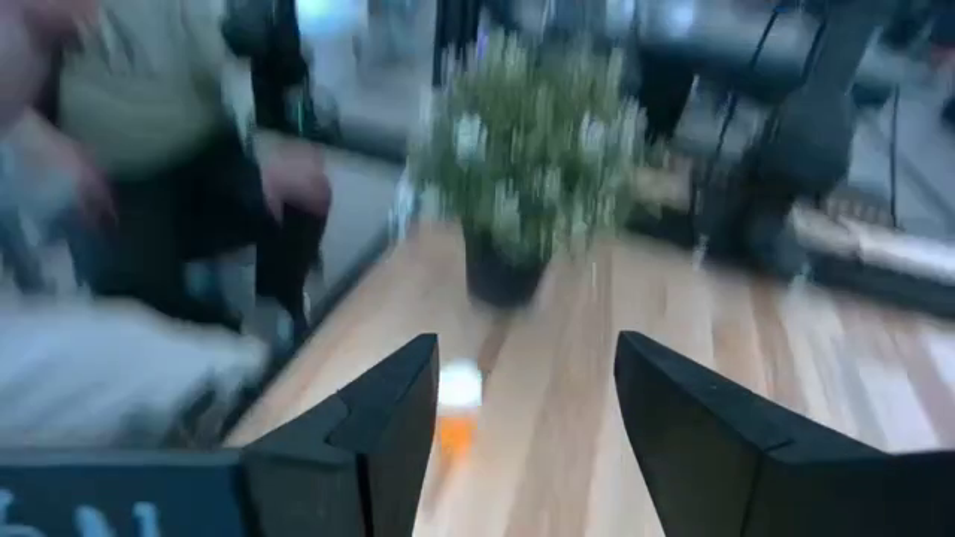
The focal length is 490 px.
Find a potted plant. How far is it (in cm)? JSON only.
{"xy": [525, 157], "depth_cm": 31.6}
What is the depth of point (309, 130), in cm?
65.4
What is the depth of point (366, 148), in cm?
63.8
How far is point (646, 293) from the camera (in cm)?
48.8
